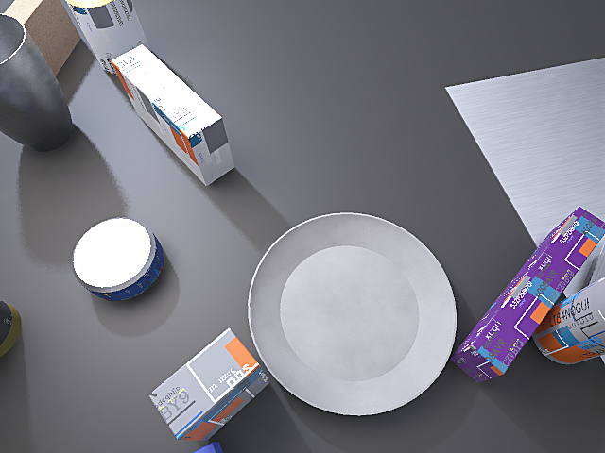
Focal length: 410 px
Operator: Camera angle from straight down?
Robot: 28 deg
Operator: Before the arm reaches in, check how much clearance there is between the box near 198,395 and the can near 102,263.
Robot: 12 centimeters
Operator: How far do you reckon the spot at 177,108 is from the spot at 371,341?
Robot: 32 centimeters
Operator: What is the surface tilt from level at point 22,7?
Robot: 0 deg
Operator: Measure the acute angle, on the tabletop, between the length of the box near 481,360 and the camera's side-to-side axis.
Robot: 45 deg
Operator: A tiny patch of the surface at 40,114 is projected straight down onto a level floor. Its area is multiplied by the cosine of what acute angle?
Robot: 83 deg
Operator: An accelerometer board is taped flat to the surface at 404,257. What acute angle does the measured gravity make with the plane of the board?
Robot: 57 deg
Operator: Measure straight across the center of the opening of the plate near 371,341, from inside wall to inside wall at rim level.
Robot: 20 centimeters
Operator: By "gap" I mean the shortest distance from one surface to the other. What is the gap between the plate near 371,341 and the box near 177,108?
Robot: 12 centimeters
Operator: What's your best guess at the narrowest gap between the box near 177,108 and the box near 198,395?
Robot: 20 centimeters
